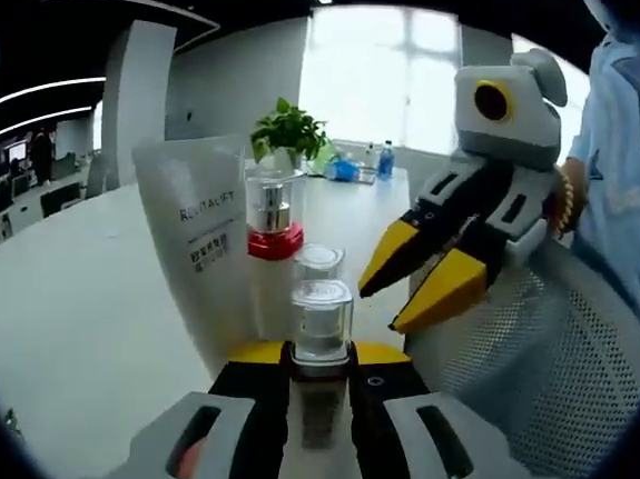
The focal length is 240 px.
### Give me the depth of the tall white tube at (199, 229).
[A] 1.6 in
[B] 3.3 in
[B]

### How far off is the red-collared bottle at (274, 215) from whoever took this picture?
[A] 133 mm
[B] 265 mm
[A]

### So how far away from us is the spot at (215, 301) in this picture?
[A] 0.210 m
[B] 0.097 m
[B]

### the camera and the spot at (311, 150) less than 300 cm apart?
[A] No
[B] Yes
[B]

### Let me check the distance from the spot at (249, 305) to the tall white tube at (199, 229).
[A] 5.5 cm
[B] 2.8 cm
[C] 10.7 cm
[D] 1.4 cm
[A]

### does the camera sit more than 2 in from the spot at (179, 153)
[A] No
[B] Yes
[B]

